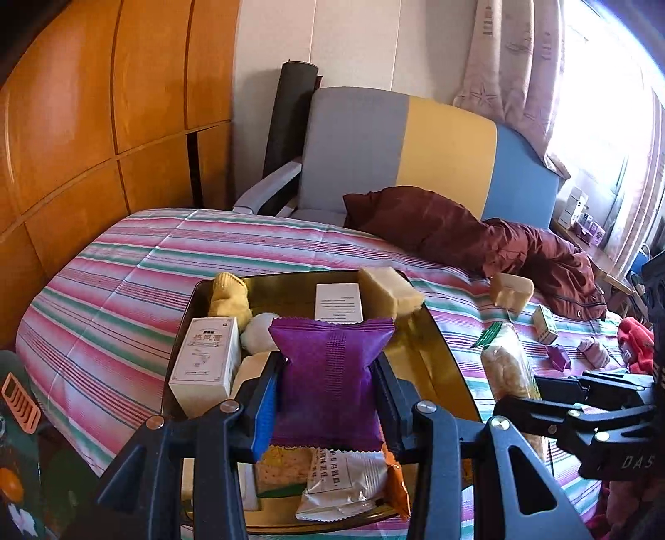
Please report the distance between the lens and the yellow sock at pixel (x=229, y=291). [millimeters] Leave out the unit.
276
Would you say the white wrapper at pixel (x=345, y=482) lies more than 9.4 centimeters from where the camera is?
yes
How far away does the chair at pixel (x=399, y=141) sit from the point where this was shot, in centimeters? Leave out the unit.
81.2
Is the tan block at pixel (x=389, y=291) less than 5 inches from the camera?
no
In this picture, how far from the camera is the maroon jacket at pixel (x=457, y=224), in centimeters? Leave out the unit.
40.5
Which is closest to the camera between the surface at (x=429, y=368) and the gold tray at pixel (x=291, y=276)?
surface at (x=429, y=368)
